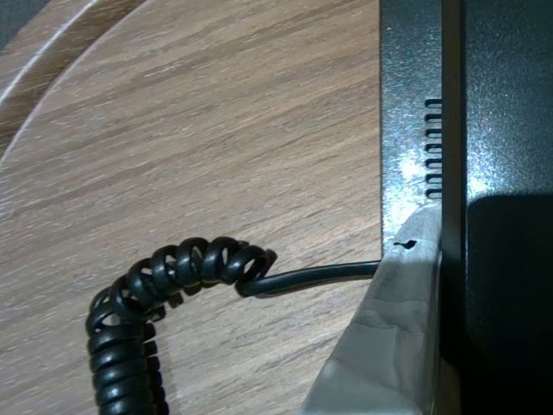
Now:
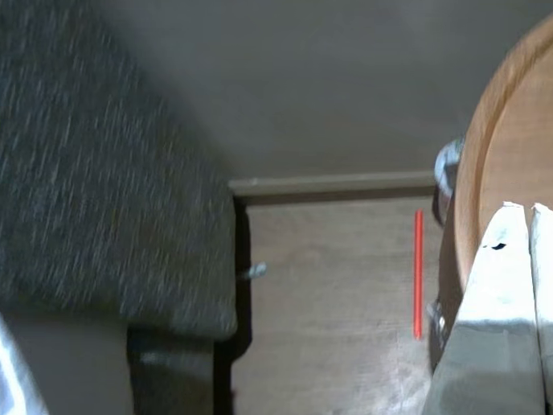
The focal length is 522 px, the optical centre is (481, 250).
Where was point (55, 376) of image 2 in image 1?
out of view
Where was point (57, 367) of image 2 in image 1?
out of view
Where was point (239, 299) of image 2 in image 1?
hidden
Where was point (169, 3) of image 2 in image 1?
out of view
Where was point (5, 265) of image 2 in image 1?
out of view
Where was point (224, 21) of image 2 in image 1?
out of view
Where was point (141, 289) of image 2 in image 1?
out of view
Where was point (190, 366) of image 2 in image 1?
out of view
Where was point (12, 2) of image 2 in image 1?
out of view
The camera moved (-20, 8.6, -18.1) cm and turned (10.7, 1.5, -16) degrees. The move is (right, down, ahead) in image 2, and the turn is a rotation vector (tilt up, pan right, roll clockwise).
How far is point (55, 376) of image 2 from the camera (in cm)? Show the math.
Same point in image 1: out of view, so can't triangulate
Estimated depth ≈ 36.8 cm
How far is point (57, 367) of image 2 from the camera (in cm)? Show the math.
Same point in image 1: out of view, so can't triangulate
Estimated depth ≈ 37.2 cm
